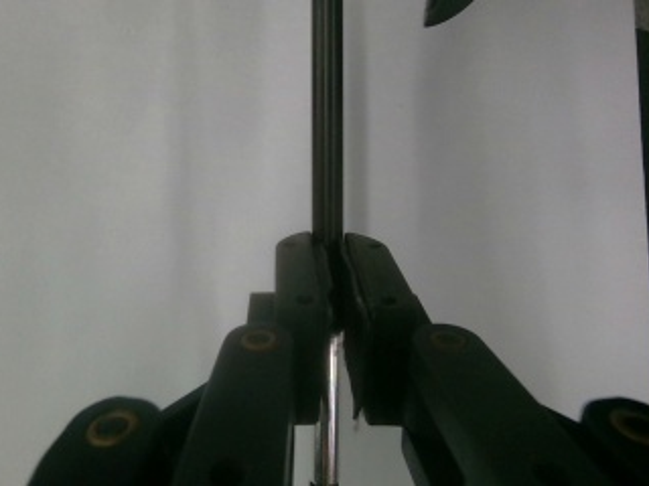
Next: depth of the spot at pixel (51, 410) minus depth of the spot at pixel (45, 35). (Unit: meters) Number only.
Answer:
-0.026
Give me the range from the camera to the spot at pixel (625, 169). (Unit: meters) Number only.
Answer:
0.204
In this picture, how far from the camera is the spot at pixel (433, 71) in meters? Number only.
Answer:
0.202
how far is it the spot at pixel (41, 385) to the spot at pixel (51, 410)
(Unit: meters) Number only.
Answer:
0.010
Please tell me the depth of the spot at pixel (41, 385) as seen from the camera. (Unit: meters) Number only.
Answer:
0.157
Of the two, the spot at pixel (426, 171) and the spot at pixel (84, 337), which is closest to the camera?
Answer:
spot at pixel (84, 337)
